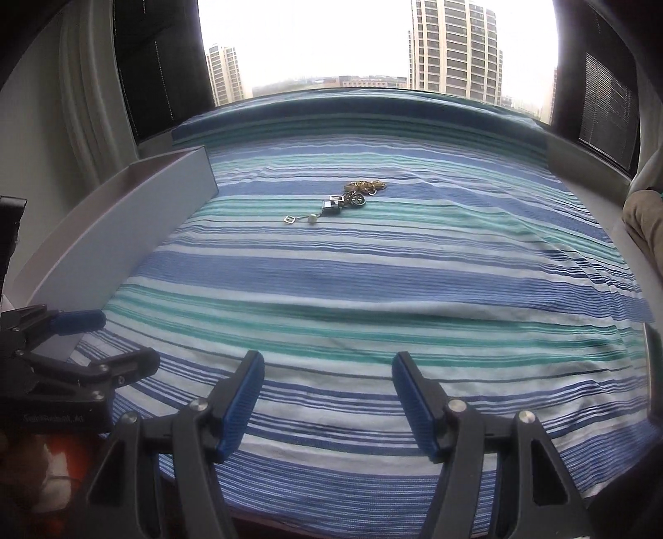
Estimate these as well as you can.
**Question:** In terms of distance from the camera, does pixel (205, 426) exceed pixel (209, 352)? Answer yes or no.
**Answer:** No

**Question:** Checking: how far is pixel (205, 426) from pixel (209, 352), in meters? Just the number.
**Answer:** 0.151

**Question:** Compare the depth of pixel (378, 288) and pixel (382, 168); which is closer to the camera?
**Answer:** pixel (378, 288)

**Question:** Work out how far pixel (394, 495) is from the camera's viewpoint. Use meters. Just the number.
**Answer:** 0.117

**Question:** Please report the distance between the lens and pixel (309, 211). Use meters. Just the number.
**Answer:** 0.343

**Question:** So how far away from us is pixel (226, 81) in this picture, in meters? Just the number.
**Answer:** 0.639

